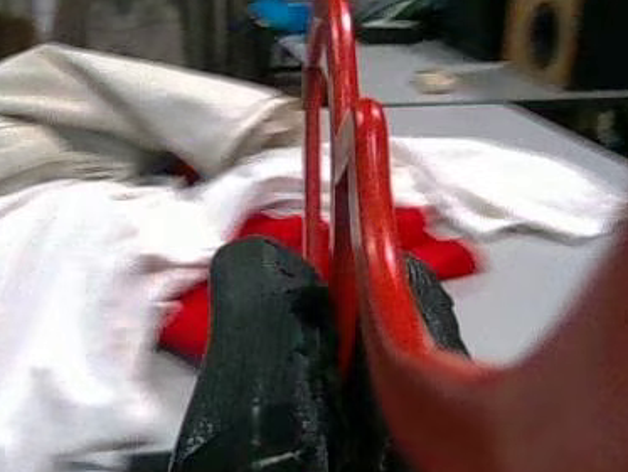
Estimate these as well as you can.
Question: How far does the spot at pixel column 536, row 248 lie from the point of view of this shot? Reply in plain English.
Answer: Maybe 51.3 centimetres.

Question: For the spot at pixel column 416, row 174 and the spot at pixel column 44, row 172, which is farther from the camera? Reply in plain English.
Answer: The spot at pixel column 416, row 174 is more distant.

Question: Could you estimate how far the spot at pixel column 487, row 235 is from the camera? Reply in plain English.
Answer: Roughly 52.8 centimetres.

Question: Please tell me the depth of the spot at pixel column 244, row 214 as seen from the camera. Reply in plain English.
Answer: Around 46.3 centimetres.

